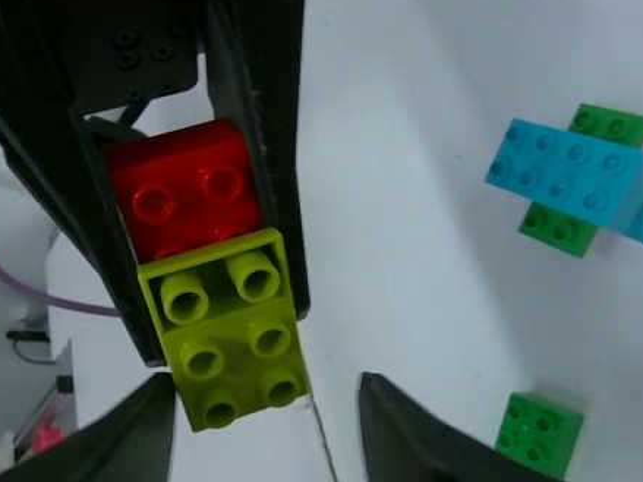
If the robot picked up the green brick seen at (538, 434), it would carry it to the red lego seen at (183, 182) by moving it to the left in the frame.
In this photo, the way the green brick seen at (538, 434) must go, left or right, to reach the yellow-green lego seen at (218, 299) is left.
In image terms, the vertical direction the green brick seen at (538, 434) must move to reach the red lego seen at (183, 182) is up.
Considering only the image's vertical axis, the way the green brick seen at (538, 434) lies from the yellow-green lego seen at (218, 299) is down.
